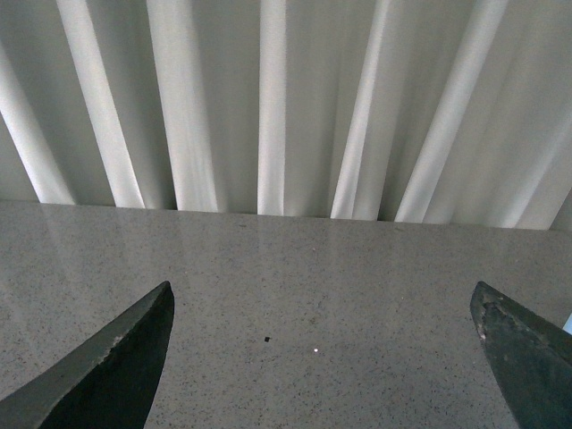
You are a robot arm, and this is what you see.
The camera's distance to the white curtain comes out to 55.8 cm.
